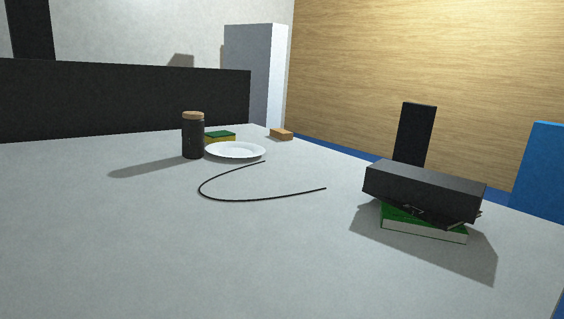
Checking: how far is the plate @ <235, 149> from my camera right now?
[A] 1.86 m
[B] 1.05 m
B
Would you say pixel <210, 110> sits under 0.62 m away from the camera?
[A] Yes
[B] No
B
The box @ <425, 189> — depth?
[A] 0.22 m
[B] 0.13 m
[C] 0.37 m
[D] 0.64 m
D
